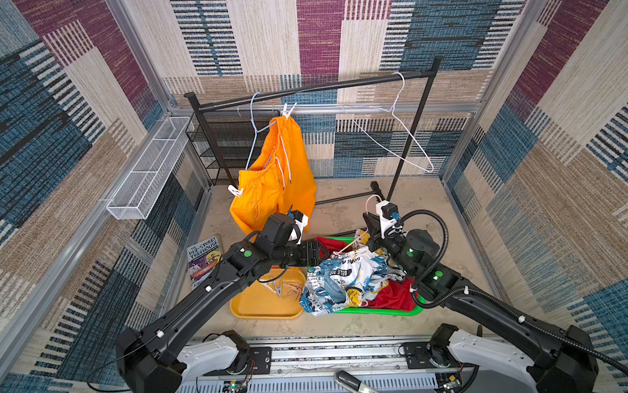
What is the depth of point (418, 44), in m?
0.805
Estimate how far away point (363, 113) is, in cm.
101.0
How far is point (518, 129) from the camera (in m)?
0.805
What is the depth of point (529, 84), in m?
0.761
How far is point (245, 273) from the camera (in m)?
0.484
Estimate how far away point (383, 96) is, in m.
0.947
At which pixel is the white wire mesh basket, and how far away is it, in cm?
(136, 196), 72.1 cm
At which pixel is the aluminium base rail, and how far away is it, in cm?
(385, 365), 74.2 cm
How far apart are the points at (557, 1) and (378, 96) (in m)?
0.520
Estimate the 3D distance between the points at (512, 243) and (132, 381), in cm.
107.8
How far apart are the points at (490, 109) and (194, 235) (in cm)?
129.8
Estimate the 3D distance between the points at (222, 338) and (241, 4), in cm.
91.8
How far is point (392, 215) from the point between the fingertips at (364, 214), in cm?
14.4
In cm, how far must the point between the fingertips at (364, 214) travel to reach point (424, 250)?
22.7
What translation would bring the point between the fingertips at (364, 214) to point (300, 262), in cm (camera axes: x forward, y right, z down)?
-8.5, -18.1, 12.0
